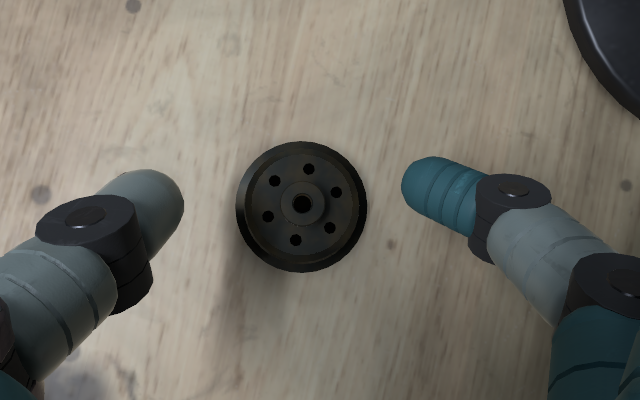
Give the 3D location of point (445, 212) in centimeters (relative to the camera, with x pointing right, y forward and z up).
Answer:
(4.8, 18.5, -0.5)

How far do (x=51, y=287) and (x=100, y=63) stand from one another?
18.4 cm

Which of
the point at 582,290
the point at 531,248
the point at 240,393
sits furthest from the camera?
the point at 240,393

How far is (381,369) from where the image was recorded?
0.274 m

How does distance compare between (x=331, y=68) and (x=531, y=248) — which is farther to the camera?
(x=331, y=68)

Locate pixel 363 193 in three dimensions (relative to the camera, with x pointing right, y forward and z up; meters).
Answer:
(0.025, 0.278, 0.004)

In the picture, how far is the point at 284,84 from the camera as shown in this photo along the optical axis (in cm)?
28.3

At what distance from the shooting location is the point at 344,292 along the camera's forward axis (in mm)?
276

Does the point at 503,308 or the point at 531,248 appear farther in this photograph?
the point at 503,308

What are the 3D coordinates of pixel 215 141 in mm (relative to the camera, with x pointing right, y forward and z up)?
(-60, 278, 34)

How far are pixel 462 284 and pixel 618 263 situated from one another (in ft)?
0.488

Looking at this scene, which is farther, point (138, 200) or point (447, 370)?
point (447, 370)

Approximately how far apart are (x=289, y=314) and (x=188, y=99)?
0.449ft

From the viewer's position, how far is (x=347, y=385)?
0.892 feet

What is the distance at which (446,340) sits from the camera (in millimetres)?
277

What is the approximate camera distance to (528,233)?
153 millimetres

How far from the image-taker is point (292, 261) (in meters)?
0.260

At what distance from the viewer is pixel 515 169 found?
287 mm

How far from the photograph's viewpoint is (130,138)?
27.5 centimetres

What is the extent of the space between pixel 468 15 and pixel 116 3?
0.210 metres

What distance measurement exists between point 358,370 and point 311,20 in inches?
8.12

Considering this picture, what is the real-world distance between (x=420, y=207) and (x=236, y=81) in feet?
0.472

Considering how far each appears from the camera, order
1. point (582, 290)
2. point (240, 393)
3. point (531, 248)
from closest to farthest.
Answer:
1. point (582, 290)
2. point (531, 248)
3. point (240, 393)
